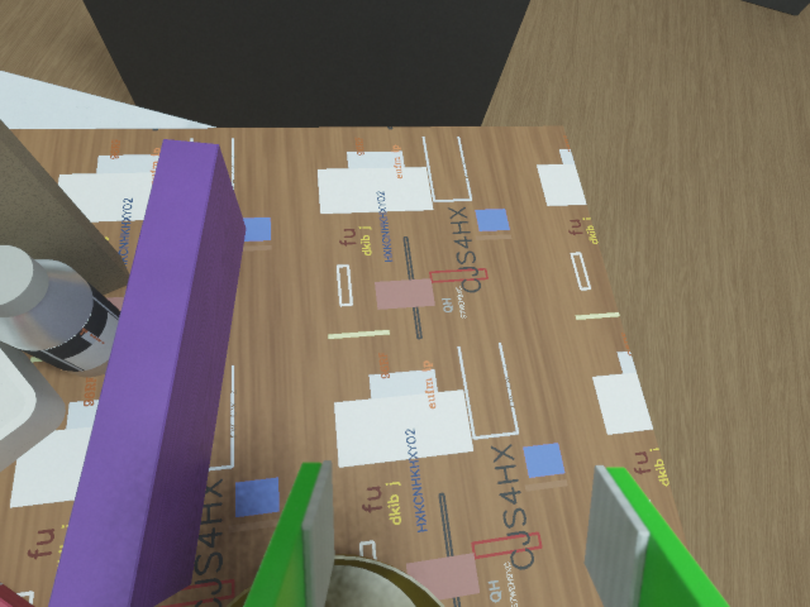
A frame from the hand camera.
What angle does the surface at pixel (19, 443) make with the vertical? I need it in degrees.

About 0°.

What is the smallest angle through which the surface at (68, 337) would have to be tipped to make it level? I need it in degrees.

About 89°.

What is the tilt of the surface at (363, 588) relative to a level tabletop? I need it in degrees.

About 0°.

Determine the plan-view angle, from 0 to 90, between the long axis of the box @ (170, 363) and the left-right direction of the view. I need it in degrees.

About 89°.

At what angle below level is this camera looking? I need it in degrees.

About 67°.

